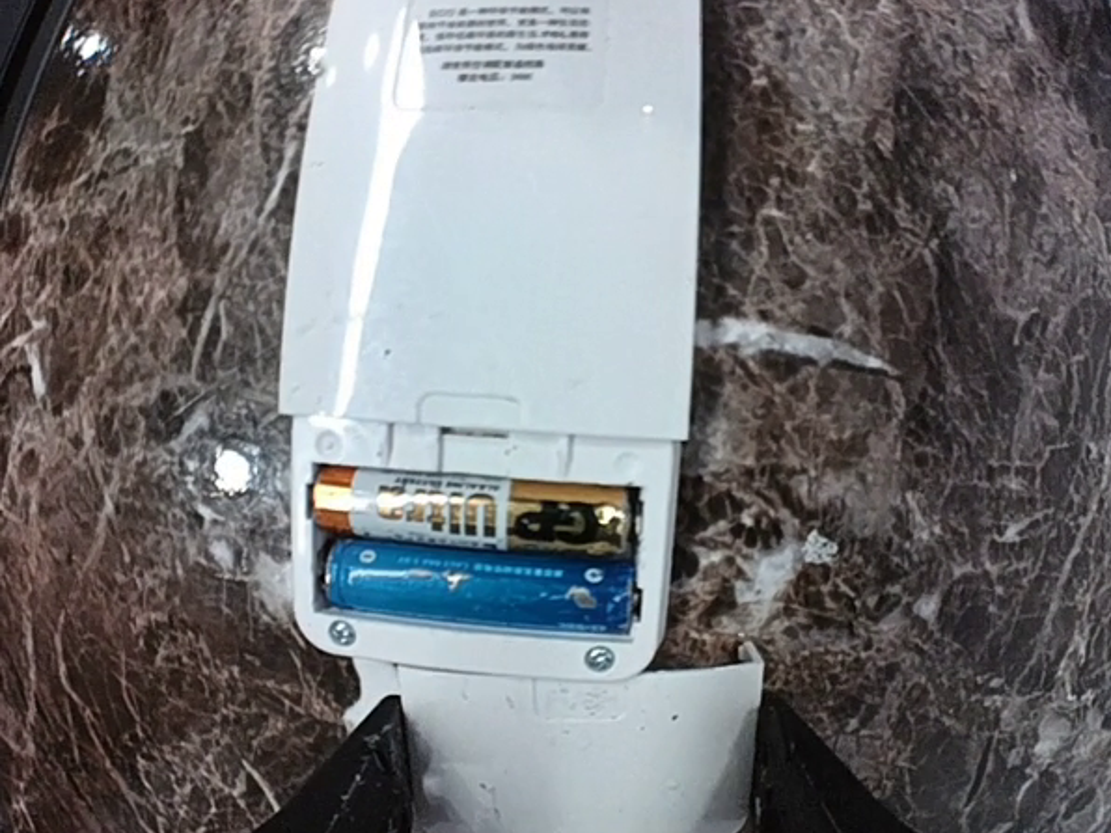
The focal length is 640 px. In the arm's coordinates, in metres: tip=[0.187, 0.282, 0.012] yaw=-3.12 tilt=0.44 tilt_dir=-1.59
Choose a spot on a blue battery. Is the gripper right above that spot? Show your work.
Blue battery: at (470, 587)
Going straight down, the gripper lands at: (581, 728)
Offset right in the image ≈ -0.014 m
Offset up in the image ≈ 0.027 m
Image right, in the arm's axes = (cos(yaw), sin(yaw)) = (cos(-3.12), sin(-3.12)) = (-1.000, -0.022)
Image up, in the arm's axes = (-sin(yaw), cos(yaw)) = (0.022, -1.000)
Move = offset right · image right + offset up · image up = -0.014 · (-1.000, -0.022) + 0.027 · (0.022, -1.000) = (0.015, -0.027) m
New position = tip + move = (0.187, 0.282) + (0.015, -0.027) = (0.202, 0.255) m
Length of the move = √(0.015² + (-0.027)²) = 0.031 m
Lined up (within 0.02 m)? 0.031 ≥ 0.02, so no
